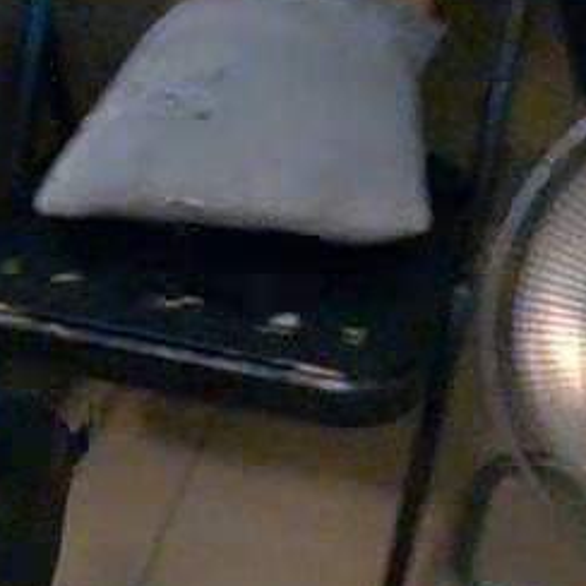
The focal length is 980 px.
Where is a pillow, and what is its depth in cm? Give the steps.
Pixel: (262, 111)
Opposite edges: (106, 93), (420, 120)
Size in the image = √((420 − 106)² + (120 − 93)²) = 315 px
Physical size ≈ 24.2 cm
Depth = focal length × physical size ÷ size in the image = 980 × 24.2 ÷ 315 = 75.3 cm
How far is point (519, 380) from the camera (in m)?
0.809
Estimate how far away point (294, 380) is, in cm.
65.3
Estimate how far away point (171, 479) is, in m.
1.020
